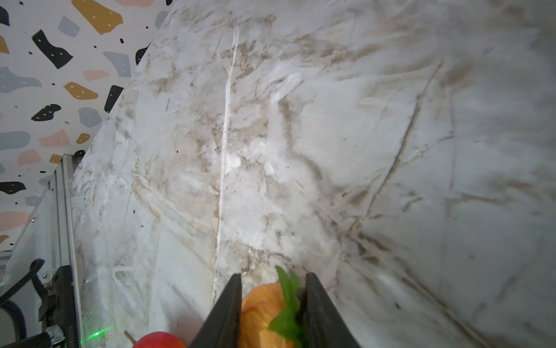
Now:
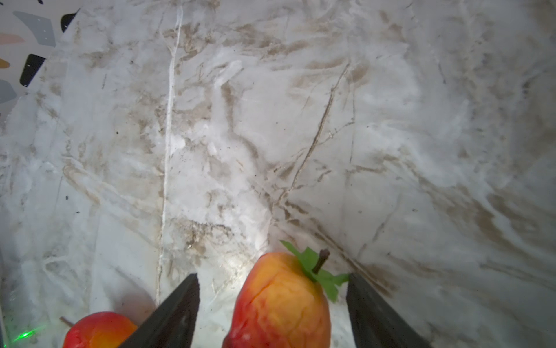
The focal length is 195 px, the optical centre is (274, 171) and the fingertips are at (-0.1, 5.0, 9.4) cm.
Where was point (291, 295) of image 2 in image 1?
out of view
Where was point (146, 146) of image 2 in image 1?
[203, 165]
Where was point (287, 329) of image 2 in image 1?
out of view
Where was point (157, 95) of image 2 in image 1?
[214, 114]
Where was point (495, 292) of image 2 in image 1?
out of view
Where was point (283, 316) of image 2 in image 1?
out of view
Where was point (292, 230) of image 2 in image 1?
[368, 270]
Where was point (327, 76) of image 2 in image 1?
[410, 81]
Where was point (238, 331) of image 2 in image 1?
out of view
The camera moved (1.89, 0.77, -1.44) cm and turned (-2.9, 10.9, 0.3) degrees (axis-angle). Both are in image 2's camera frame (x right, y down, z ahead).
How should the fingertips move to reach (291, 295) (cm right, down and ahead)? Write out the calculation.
Same point in image 1: out of view, so can't triangulate
Depth ≈ 8.8 cm
Right of the camera ≈ 0.8 cm
Down from the camera ≈ 5.2 cm
From the fingertips = (right, down, depth) - fingertips = (0.8, 5.2, 8.8) - (-0.1, 5.0, 9.4) = (0.9, 0.2, -0.6) cm
Between the fingers? yes
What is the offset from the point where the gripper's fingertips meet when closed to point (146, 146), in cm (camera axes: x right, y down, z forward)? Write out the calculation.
Same point in image 1: (203, 165)
Lens distortion: small
Without the rotation = (203, 165) rotated by (2.9, -10.9, -0.3) degrees = (157, 155)
Shift in x = 157 - 146 = 11 px
Pixels from centre = 157 - 274 = -117 px
Depth = (focal length * move right - pixels from centre * move ahead) / shift = (195 * 1.89 - (-117) * (-1.44)) / 11 = (368.55 - 168.48) / 11 = 200.07 / 11 = 18.2 cm
Right of the camera = (x - centre x) * depth / focal length = (146 - 274) * 18.2 / 195 = -11.9 cm
Down from the camera = (y - centre y) * depth / focal length = (146 - 171) * 18.2 / 195 = -2.3 cm
From the fingertips = (right, down, depth) - fingertips = (-11.9, -2.3, 18.2) - (-0.1, 5.0, 9.4) = (-11.8, -7.3, 8.8) cm
Between the fingers? no
